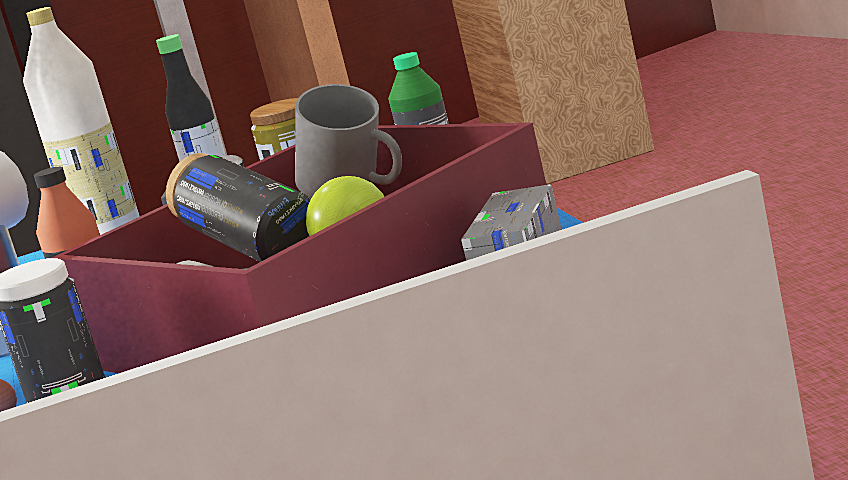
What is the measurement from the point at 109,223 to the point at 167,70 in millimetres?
213

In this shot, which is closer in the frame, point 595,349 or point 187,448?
point 187,448

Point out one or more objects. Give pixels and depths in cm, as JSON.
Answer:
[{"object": "mug", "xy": [339, 146], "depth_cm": 162.8}]

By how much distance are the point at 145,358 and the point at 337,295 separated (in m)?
0.21

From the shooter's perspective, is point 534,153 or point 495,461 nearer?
point 495,461

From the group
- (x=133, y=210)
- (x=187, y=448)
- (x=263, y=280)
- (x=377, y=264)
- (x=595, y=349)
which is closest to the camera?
(x=187, y=448)

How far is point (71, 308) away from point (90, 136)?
598 mm

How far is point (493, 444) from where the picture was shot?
120.4 cm

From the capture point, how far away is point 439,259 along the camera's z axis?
4.926 ft

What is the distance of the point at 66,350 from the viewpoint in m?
1.38

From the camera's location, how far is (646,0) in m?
5.10

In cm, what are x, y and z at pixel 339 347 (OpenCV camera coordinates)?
(-6.2, 7.9, 115.1)

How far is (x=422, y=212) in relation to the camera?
1.48m

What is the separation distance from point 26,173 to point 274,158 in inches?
60.36

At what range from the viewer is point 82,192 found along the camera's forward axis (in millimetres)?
1954

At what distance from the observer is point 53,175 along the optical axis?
157.3cm

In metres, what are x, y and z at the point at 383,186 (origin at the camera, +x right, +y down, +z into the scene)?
(-0.046, -0.061, 1.769)

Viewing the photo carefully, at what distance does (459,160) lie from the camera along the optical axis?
4.983ft
